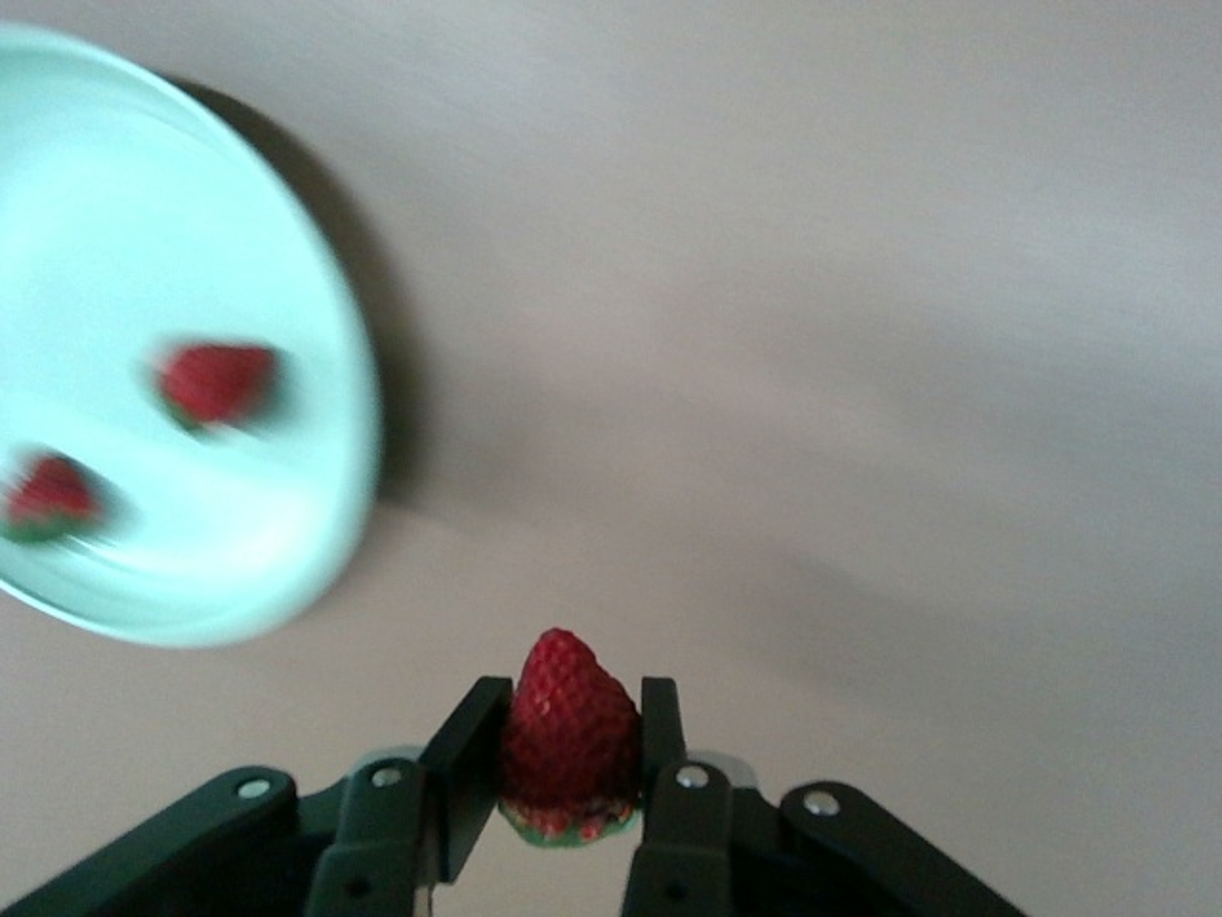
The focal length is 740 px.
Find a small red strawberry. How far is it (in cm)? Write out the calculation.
Pixel: (52, 505)
Edges: (52, 453), (52, 539)
Size in the image = 539 - 453 = 86 px
Actual size ≈ 3.2 cm
Distance = focal length * actual size / size in the image = 740 * 3.2 / 86 = 27.5 cm
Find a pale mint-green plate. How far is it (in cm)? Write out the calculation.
Pixel: (149, 234)
Edges: (189, 98), (189, 644)
Size in the image = 644 - 98 = 546 px
Actual size ≈ 18.4 cm
Distance = focal length * actual size / size in the image = 740 * 18.4 / 546 = 24.9 cm
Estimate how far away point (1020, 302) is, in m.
0.213
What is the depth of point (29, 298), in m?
0.258
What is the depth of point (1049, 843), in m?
0.274
